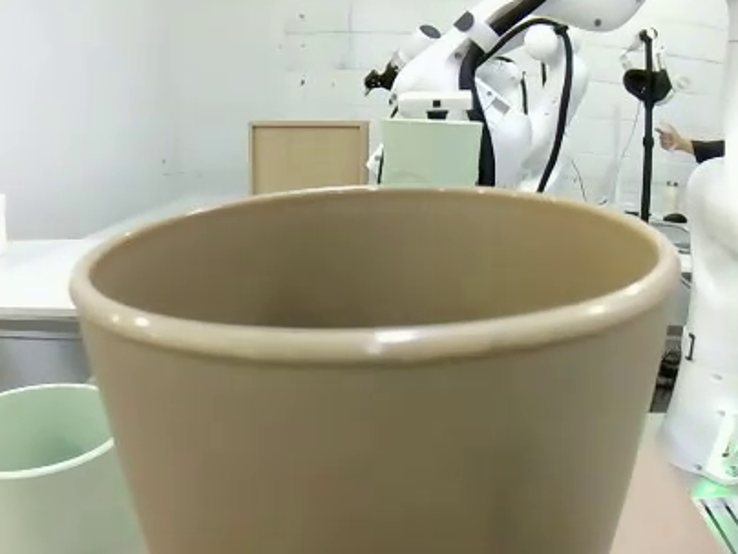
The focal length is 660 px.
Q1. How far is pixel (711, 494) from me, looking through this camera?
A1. Pixel (711, 494) sits about 725 millimeters away.

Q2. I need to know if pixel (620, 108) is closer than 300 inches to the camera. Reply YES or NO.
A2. YES

